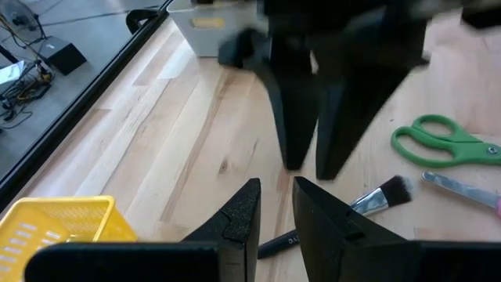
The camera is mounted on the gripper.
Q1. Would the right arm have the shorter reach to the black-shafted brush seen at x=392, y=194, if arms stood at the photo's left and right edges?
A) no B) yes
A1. B) yes

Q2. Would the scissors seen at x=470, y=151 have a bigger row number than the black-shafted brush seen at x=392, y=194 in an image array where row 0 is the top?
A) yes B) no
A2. B) no

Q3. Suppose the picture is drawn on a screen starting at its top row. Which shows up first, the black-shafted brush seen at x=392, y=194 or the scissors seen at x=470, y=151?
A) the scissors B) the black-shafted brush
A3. A) the scissors

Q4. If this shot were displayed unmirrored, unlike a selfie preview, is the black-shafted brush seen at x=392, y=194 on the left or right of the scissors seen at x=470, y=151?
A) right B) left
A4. B) left

